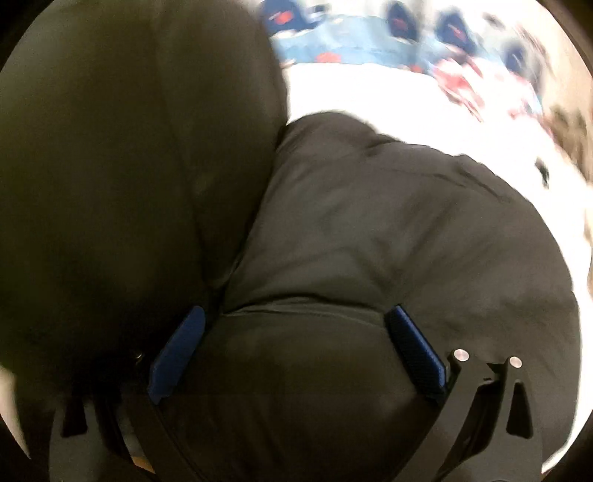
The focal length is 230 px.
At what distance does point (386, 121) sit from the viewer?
0.390m

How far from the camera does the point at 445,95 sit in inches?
18.56

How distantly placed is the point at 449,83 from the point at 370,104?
338 millimetres

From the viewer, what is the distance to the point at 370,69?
0.634m

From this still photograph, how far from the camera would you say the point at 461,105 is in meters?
0.436

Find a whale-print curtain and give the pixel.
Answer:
(352, 41)

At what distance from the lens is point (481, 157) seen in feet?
0.977

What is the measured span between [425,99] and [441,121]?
0.143 meters

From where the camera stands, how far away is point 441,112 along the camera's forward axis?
41.9 cm

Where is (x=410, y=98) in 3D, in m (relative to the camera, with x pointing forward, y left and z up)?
(0.475, -0.314, 0.391)

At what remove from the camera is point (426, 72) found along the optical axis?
58.4cm

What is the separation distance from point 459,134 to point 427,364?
48.6 centimetres

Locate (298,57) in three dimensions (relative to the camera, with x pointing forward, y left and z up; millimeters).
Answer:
(746, -16, 791)

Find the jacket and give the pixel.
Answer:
[122,156]

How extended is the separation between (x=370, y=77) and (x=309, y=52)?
353 mm

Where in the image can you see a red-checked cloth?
[467, 89]

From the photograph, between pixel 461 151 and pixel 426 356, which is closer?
pixel 426 356

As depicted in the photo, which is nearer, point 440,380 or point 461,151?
point 440,380

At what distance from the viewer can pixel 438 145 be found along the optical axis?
1.057ft

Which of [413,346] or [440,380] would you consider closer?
[440,380]
